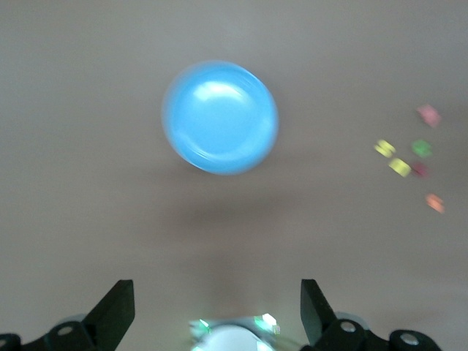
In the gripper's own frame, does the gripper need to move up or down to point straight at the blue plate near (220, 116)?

Up.

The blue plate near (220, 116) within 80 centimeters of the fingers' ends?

Yes.

